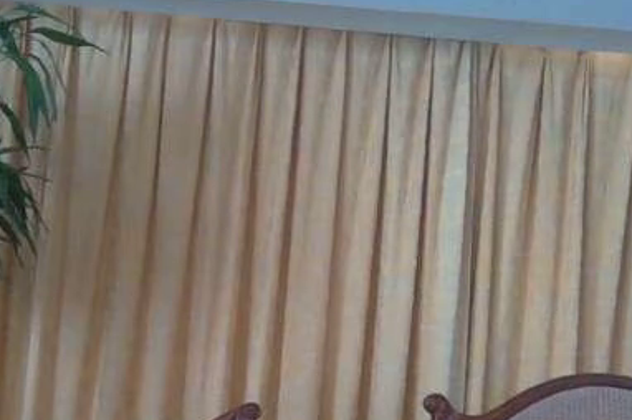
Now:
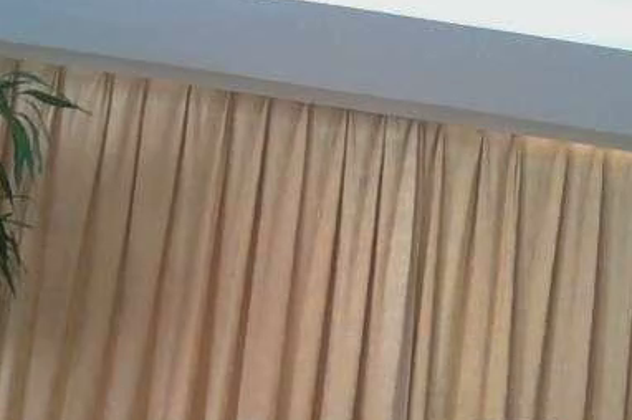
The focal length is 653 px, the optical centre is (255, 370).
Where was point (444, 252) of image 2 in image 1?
[503, 189]
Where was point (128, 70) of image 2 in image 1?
[147, 5]
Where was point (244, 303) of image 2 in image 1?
[283, 256]
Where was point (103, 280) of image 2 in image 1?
[131, 237]
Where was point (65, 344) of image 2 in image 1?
[95, 308]
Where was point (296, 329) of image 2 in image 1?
[342, 282]
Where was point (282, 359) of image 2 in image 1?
[327, 315]
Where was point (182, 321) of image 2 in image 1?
[218, 278]
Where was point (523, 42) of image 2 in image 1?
out of view
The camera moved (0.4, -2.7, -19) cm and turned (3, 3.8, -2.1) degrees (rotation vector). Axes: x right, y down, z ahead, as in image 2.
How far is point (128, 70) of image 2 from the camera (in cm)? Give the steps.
Same point in image 1: (147, 5)
Lens distortion: small
With the camera's turn undone = (147, 5) rotated by (-3, -3.8, 2.1) degrees = (118, 40)
Shift in y = 40 − 70 = -30 px
Pixels from centre = 40 − 370 = -330 px
Depth = (focal length × move down − pixels from centre × move ahead) ÷ shift = (653 × (-2.7) − (-330) × (-19)) ÷ (-30) = (-1763.1 − 6270) ÷ (-30) = -8033.1 ÷ (-30) = 267.8 cm
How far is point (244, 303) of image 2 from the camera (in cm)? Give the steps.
Same point in image 1: (283, 256)
Lens distortion: small
With the camera's turn undone = (283, 256) rotated by (-3, -3.8, 2.1) degrees = (243, 291)
Shift in y = 291 − 303 = -12 px
Pixels from centre = 291 − 370 = -79 px
Depth = (focal length × move down − pixels from centre × move ahead) ÷ shift = (653 × (-2.7) − (-79) × (-19)) ÷ (-12) = (-1763.1 − 1501) ÷ (-12) = -3264.1 ÷ (-12) = 272.0 cm
